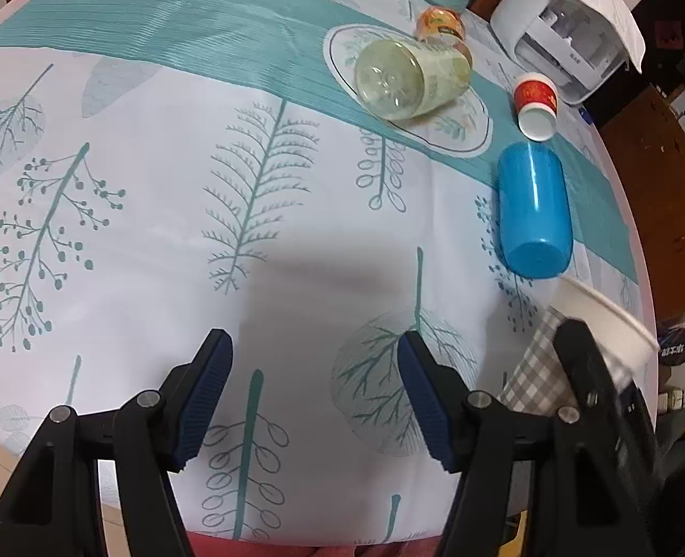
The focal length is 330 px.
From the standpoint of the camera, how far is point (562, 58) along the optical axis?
1.663ft

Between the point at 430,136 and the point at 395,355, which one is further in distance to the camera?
the point at 430,136

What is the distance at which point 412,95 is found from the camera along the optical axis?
0.247m

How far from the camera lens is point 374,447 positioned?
18.9 centimetres

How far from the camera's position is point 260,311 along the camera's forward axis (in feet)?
0.617

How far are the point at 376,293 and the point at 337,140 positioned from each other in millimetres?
131

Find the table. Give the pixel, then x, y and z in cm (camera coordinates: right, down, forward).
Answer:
[155,206], at (-11.8, -4.4, 17.9)

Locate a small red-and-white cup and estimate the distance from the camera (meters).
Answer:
[535, 103], 0.374 meters

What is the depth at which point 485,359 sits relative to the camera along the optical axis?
0.245 m

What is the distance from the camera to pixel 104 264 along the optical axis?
0.512 feet

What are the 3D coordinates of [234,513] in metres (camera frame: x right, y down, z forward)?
(-0.057, 0.137, 0.144)

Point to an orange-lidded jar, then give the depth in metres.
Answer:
[441,24], 0.314 metres

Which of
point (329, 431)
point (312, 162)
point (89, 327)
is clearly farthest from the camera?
point (312, 162)

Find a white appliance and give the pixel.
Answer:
(569,32)

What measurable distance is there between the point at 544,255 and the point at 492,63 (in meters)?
0.483

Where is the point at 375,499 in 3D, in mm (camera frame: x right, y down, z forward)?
(24, 145, 177)

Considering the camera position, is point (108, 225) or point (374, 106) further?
point (374, 106)

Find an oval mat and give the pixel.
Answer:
(463,133)

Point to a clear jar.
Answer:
[410,76]

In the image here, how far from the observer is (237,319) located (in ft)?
0.594

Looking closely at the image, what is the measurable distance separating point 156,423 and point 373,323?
6.17 inches

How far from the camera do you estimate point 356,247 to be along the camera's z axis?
22.8 cm

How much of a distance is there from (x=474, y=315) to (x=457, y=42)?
1.017 feet
